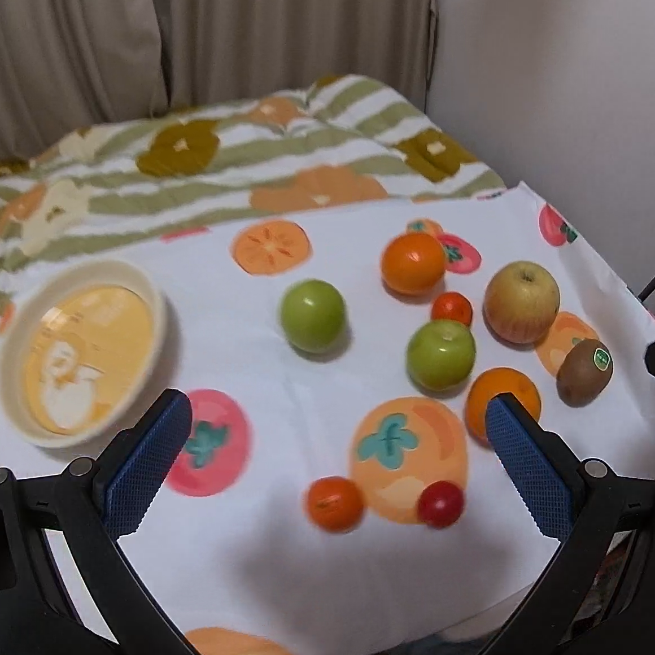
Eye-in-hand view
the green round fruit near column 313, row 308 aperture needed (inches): 1.9
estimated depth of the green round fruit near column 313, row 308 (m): 0.249
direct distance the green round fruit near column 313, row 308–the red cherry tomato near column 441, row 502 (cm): 16.0
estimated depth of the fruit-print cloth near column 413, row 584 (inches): 6.4
